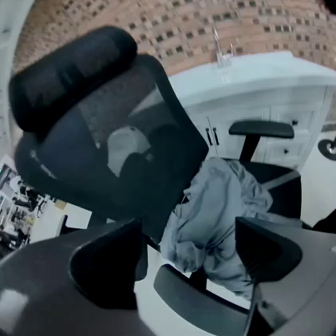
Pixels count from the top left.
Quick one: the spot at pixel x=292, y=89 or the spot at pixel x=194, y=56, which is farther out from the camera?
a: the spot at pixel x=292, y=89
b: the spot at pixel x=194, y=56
b

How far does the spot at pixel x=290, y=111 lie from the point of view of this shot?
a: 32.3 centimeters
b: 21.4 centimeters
a

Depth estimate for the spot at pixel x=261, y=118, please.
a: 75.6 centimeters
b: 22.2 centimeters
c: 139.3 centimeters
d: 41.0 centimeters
d

